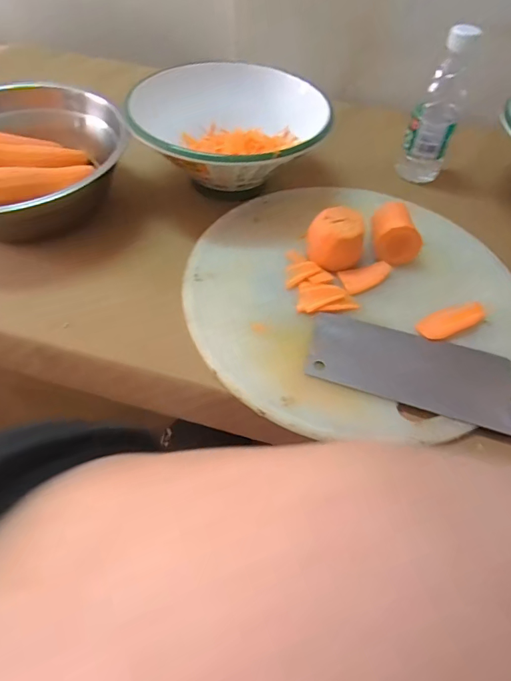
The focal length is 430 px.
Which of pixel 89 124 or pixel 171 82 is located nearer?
pixel 89 124

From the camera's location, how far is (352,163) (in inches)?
30.49

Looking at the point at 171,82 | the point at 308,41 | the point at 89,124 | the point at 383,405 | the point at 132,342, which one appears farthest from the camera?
the point at 308,41

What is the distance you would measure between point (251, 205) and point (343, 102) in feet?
1.123

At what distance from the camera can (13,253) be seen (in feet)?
1.559

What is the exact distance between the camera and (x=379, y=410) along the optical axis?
1.185ft

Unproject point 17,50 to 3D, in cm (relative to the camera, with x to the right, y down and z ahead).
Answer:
(-43.2, -52.7, 77.9)

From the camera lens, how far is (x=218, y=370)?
384 millimetres

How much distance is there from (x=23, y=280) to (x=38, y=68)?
1.941 ft

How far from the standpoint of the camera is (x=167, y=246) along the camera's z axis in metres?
0.493

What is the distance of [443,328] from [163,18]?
781 millimetres

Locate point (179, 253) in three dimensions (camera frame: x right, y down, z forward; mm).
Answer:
(-85, -97, 477)

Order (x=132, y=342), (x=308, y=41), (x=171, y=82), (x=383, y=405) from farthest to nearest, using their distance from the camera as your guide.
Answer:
(x=308, y=41), (x=171, y=82), (x=132, y=342), (x=383, y=405)

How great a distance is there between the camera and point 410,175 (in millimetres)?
610

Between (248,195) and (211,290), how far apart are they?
0.193m

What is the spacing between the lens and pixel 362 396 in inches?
14.50

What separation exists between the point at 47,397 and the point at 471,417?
0.469 meters

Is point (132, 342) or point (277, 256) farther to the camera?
point (277, 256)

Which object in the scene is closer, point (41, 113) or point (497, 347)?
point (497, 347)

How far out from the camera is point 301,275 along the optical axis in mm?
453

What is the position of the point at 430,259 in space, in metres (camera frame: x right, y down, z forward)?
(0.194, -0.090, 0.476)

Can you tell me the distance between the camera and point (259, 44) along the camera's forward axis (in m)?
0.736

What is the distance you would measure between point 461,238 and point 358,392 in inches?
10.04
